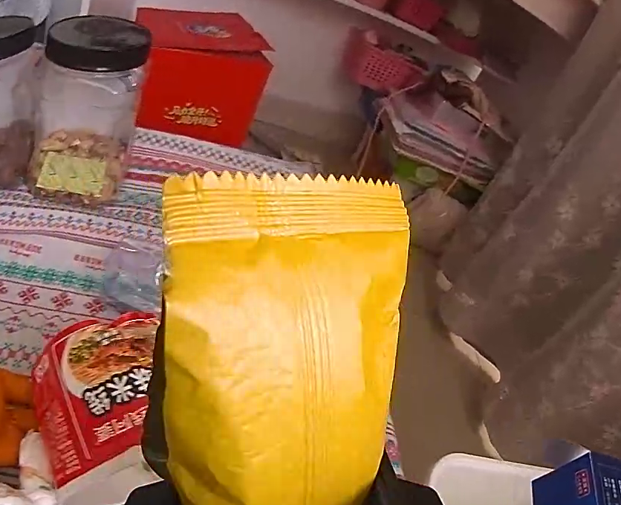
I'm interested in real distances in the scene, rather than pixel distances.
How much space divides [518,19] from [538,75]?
6.21 inches

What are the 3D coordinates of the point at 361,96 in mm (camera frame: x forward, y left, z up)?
(1271, -149, 456)

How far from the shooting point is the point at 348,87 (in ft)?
4.127

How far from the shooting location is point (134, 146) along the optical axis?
490 millimetres

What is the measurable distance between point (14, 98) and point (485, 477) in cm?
55.0

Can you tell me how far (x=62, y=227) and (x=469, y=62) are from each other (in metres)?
1.168

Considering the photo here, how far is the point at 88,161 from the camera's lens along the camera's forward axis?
0.397m

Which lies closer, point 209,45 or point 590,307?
point 590,307

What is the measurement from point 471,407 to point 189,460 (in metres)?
0.799

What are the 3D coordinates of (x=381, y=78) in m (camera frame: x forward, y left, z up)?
(1.065, -0.175, 0.433)

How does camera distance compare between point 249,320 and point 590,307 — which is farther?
point 590,307

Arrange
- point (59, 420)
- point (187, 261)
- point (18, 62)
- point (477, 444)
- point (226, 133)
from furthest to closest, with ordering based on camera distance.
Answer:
point (226, 133) > point (477, 444) > point (18, 62) > point (59, 420) > point (187, 261)

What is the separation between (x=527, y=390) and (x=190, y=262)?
0.689 meters

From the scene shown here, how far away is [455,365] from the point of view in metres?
0.840

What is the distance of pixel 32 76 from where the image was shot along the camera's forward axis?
333mm

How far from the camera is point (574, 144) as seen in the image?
2.156 feet

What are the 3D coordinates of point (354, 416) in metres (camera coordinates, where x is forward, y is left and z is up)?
(0.086, -0.009, -0.032)

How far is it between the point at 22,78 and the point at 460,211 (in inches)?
34.61

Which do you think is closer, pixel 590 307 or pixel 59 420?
pixel 59 420

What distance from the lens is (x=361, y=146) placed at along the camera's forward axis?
4.252ft

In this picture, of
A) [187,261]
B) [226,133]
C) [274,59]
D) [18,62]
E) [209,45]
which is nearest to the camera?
[187,261]

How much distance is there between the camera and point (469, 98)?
2.984 feet

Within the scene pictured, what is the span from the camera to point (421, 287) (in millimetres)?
980
